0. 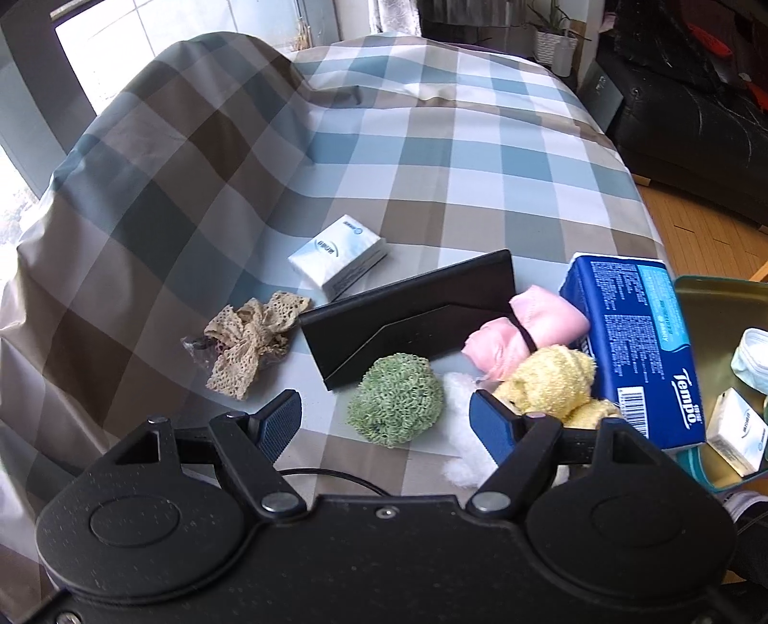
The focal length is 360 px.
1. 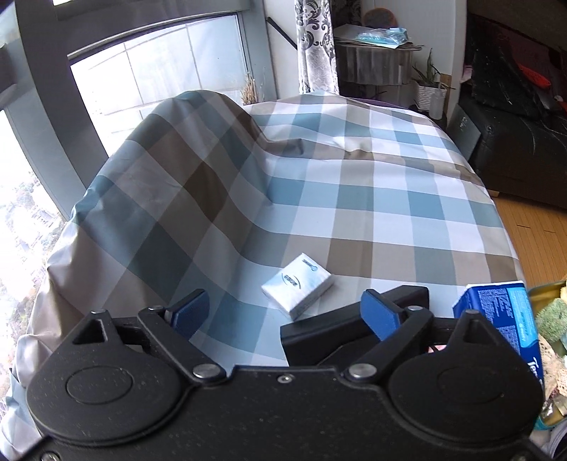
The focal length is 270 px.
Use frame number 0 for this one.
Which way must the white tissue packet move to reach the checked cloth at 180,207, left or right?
left
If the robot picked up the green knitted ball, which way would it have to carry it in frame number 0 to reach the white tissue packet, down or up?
up
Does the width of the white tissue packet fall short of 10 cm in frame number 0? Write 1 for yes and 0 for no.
1
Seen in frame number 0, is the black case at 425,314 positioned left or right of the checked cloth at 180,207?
right
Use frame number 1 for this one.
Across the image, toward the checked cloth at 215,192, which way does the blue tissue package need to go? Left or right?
left
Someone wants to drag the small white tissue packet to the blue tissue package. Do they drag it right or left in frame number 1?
right
